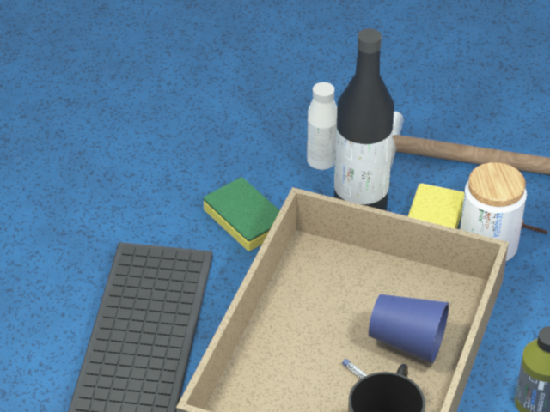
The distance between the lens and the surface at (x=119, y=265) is one hundred ninety-four centimetres.
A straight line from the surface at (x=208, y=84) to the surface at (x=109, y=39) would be twenty centimetres long.
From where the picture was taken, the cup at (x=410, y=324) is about one hundred eighty centimetres away.
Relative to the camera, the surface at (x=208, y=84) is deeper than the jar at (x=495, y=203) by thirty-six centimetres.
